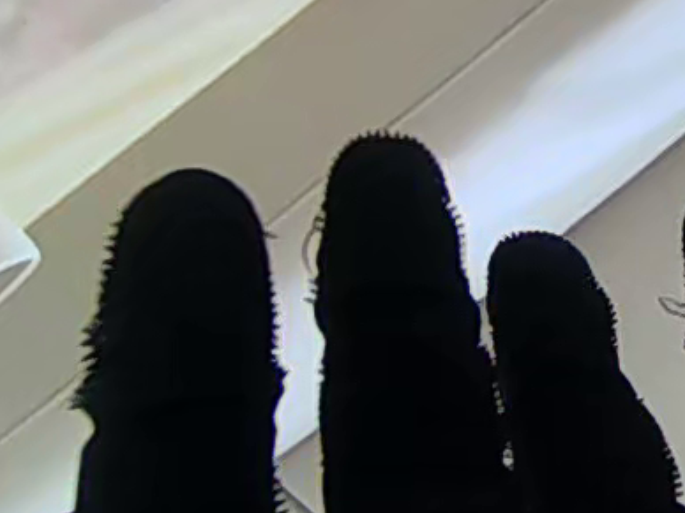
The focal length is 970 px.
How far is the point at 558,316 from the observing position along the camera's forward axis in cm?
11.8

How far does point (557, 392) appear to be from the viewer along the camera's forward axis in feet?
0.368

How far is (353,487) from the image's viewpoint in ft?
0.318

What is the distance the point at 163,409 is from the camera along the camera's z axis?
108 mm

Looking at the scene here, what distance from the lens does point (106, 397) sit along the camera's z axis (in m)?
0.111

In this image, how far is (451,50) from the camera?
15.86 inches

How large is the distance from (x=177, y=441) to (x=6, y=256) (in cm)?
33.4

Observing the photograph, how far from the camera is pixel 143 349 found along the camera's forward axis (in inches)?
4.35

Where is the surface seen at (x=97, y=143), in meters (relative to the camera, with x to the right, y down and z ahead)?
(-0.094, -0.048, 0.443)

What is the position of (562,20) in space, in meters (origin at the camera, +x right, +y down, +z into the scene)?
(0.090, -0.099, 0.391)

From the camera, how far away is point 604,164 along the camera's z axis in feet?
1.289

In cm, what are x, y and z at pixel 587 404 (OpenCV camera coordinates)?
(2.8, 1.7, 11.1)

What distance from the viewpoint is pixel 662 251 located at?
369mm
